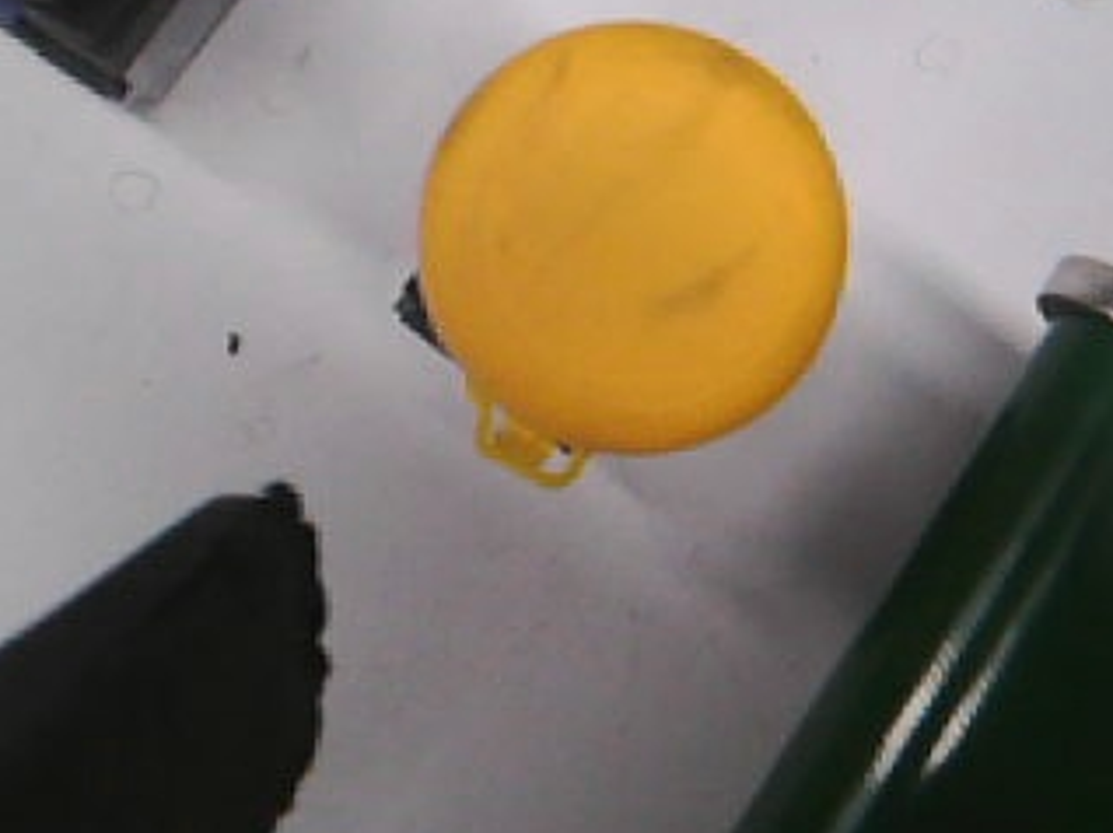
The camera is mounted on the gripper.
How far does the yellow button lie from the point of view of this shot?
Its depth is about 15.0 centimetres.
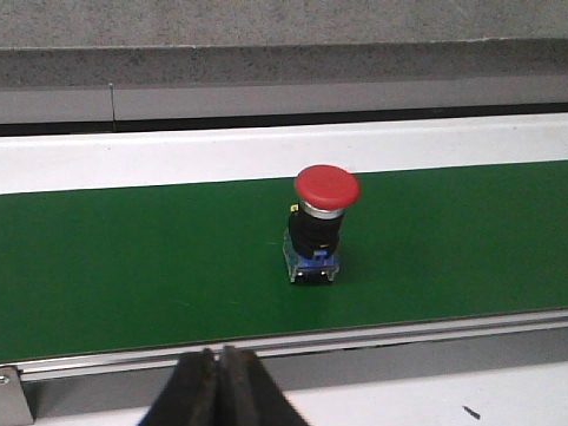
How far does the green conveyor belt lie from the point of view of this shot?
Its depth is about 37.7 centimetres.
